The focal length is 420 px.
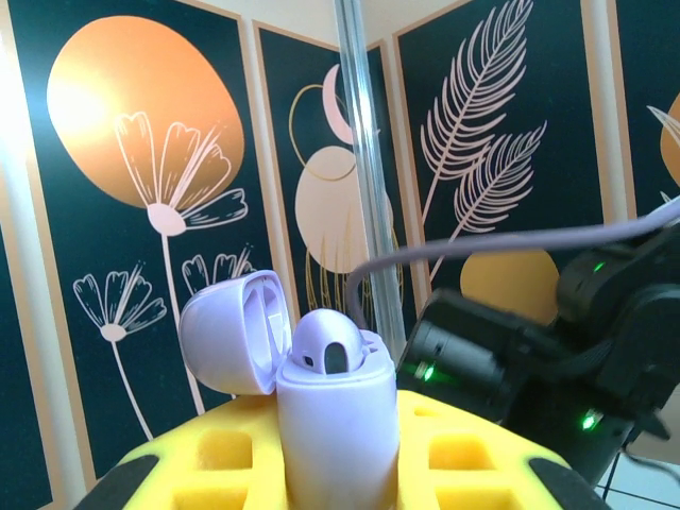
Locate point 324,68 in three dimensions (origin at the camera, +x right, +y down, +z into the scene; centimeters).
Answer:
(-2.6, -37.2, 82.6)

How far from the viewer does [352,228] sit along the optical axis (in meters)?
0.86

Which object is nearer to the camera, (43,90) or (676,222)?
(676,222)

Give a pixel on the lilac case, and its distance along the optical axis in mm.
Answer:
(335, 424), 61 mm

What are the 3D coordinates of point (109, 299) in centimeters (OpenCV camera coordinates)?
(-27.9, 5.1, 51.2)

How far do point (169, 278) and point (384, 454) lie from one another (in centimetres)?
55.8

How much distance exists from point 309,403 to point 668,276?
0.682 ft

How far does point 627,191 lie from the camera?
1.973 feet

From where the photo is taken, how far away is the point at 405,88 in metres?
0.81

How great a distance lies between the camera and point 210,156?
0.63 m

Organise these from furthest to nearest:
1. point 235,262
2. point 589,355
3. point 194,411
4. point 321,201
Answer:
point 321,201 → point 235,262 → point 194,411 → point 589,355

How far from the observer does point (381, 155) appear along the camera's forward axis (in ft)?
2.86

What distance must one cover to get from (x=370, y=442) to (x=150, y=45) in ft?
2.14

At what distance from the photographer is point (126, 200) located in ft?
1.75

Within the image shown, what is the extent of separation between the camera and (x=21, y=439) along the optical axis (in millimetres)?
439

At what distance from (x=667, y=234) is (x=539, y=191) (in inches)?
20.27

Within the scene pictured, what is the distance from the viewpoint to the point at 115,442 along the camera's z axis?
505 millimetres
